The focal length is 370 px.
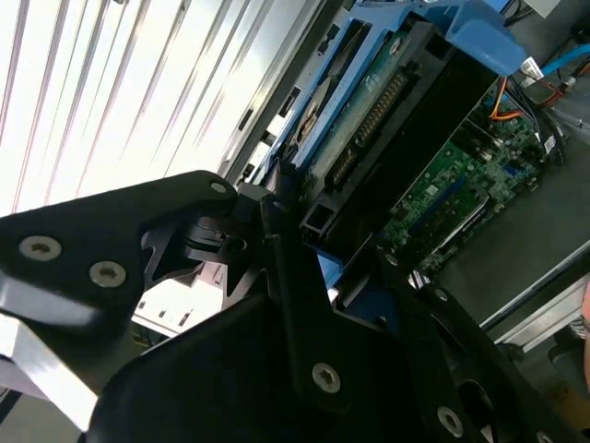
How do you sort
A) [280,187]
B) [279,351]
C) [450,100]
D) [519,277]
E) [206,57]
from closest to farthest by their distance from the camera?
1. [279,351]
2. [450,100]
3. [280,187]
4. [519,277]
5. [206,57]

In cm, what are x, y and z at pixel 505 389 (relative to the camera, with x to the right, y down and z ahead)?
(5.3, 4.2, 9.0)

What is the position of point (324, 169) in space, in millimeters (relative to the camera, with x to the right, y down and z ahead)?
(11, -17, 127)

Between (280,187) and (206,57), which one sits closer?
(280,187)

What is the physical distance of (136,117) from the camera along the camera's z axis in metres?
0.484

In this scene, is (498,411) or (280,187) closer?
(498,411)

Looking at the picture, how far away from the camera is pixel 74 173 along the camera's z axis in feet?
1.744

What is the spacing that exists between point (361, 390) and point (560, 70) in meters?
0.434

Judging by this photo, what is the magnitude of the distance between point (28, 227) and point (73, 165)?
0.535 m

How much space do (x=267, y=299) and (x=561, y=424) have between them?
7.5 centimetres

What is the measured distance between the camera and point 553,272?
375mm

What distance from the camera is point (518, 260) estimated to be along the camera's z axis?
1.421 ft

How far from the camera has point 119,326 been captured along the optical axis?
0.215ft

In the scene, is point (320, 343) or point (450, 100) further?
point (450, 100)

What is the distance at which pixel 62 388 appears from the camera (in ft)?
0.201

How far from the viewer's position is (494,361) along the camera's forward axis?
9.6cm

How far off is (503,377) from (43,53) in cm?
56.2

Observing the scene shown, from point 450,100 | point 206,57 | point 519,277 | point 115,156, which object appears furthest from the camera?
point 115,156

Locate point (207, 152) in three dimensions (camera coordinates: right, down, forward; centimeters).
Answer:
(-11.8, -9.3, 50.5)

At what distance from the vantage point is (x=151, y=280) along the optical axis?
3.75 inches

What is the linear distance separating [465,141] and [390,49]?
388 millimetres

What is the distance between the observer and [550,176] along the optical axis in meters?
0.457

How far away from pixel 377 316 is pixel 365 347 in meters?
0.025
